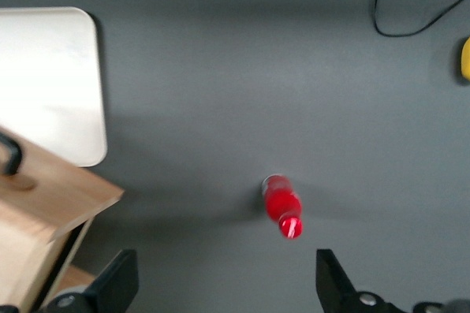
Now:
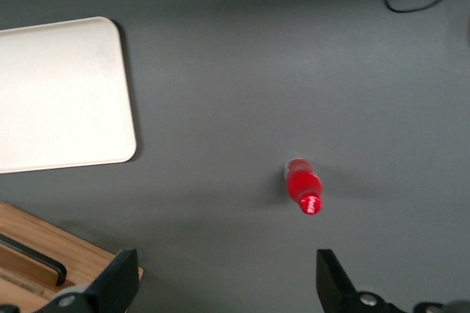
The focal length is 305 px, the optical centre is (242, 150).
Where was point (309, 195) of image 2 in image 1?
[290, 218]
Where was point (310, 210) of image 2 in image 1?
[290, 233]
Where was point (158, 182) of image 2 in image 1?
[127, 190]
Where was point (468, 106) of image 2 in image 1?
[445, 133]
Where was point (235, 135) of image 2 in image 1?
[214, 146]
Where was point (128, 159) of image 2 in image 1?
[97, 164]
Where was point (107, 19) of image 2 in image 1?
[83, 11]
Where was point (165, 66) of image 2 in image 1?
[144, 67]
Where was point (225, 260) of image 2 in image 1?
[193, 276]
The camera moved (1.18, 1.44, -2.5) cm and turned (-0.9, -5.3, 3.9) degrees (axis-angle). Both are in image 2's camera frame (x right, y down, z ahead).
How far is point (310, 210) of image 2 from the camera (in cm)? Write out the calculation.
Match in image 1: (290, 233)
Lens distortion: small
With the camera's turn undone = (290, 233) rotated by (0.9, 5.3, -3.9) degrees = (325, 225)
Shift in x = 325 - 310 = 15 px
Pixels from centre = 325 - 242 = 83 px
Depth = (focal length * move right - pixels from centre * move ahead) / shift = (305 * 1.18 - 83 * (-2.5)) / 15 = (359.9 - (-207.5)) / 15 = 567.4 / 15 = 37.8 cm
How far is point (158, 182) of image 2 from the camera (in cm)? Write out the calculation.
Match in image 1: (127, 190)
Lens distortion: small
With the camera's turn undone = (127, 190) rotated by (0.9, 5.3, -3.9) degrees = (161, 191)
Shift in y = 191 - 182 = 9 px, too small to triangulate
Depth by eye ~ 59.8 cm
